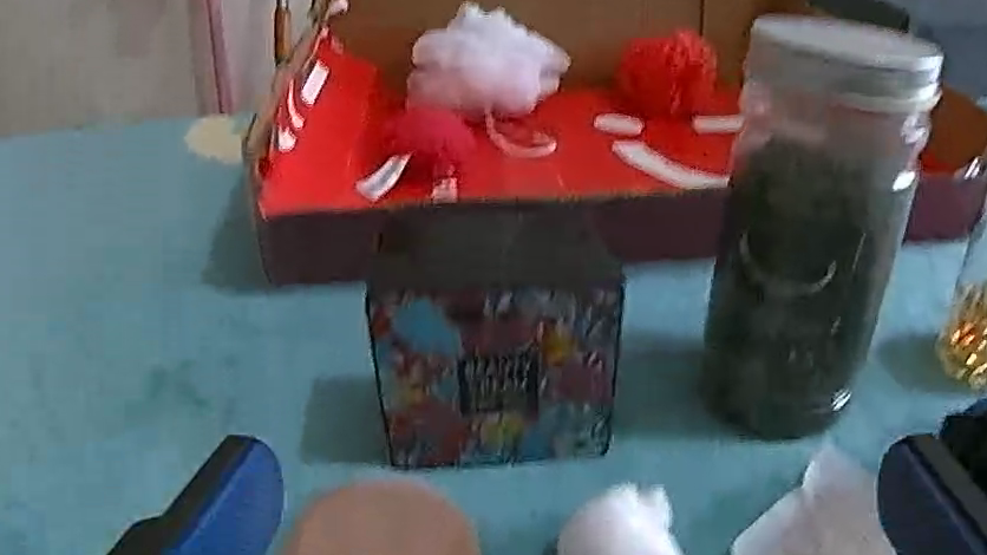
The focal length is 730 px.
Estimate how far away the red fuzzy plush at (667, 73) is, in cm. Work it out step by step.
True size ~ 5.6 cm
Edges: (667, 36), (667, 117)
Size in pixels = 117 - 36 = 81 px
Depth = focal length * true size / size in pixels = 730 * 5.6 / 81 = 50.5 cm
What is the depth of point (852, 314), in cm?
20.5
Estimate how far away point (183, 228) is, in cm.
33.4
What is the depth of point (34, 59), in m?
1.26
